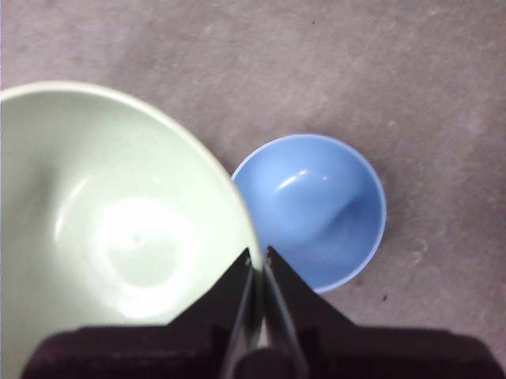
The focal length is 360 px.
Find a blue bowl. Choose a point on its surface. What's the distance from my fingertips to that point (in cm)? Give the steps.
Where the fingertips would meet: pixel (258, 257), depth ≈ 13.4 cm
Blue bowl: pixel (313, 193), depth ≈ 34.5 cm
Ahead = object depth − fingertip depth = 34.5 − 13.4 = 21.1 cm
Right of the fingertips ≈ 5.3 cm
Down from the fingertips ≈ -2.0 cm
Straight-line distance = √(ahead² + right² + down²) = √(21.1² + 5.3² + (-2.0)²) = 21.8 cm
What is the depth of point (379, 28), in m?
0.391
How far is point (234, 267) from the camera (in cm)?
11.2
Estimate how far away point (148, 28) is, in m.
0.461
